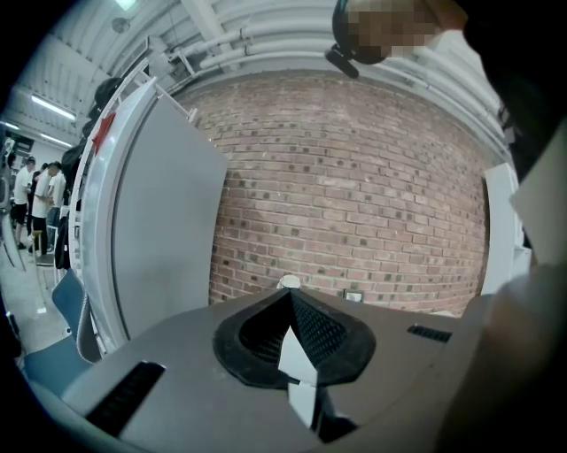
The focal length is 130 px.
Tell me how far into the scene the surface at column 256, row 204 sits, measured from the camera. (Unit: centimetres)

70.3 centimeters

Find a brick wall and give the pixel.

column 355, row 195

